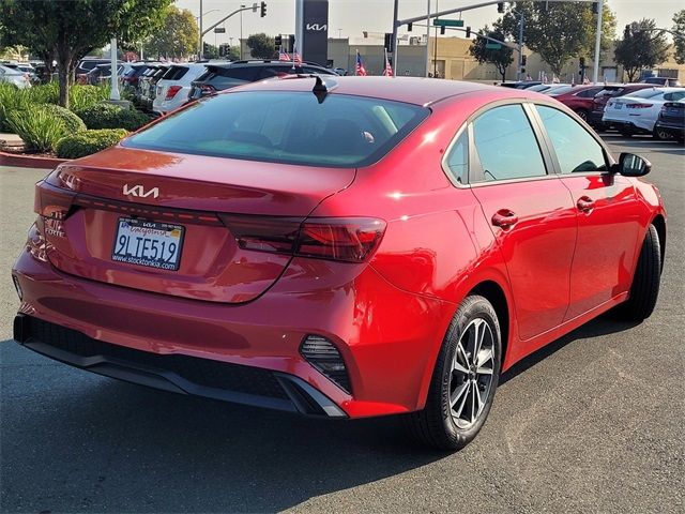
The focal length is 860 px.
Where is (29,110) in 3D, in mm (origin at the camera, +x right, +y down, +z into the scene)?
(-5329, -2487, 14633)

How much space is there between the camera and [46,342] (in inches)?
148

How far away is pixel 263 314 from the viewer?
3.23 m

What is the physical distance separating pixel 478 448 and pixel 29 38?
14703 millimetres

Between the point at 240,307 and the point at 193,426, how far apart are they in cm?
108

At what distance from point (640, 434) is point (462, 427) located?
0.96 metres

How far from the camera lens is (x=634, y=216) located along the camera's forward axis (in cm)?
552

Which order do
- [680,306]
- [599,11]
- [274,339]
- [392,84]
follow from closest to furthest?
[274,339]
[392,84]
[680,306]
[599,11]

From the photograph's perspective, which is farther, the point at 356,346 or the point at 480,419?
the point at 480,419

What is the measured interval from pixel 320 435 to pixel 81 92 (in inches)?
669

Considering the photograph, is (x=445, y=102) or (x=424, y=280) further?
(x=445, y=102)

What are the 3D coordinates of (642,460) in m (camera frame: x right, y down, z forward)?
(1.36, 0.92, 3.89)

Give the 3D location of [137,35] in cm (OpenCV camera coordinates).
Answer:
(-403, -435, 1691)

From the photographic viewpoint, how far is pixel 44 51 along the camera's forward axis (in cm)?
1725

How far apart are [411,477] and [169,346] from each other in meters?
1.17

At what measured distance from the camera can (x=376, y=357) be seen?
3328mm

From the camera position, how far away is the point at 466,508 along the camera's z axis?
342cm

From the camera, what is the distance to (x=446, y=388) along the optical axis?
3.70 meters

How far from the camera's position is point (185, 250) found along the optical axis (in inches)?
132

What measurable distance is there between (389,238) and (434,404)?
2.59 feet

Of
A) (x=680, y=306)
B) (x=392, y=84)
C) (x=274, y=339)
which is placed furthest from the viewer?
(x=680, y=306)

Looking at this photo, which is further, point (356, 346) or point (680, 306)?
point (680, 306)

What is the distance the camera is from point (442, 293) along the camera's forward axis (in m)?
3.56
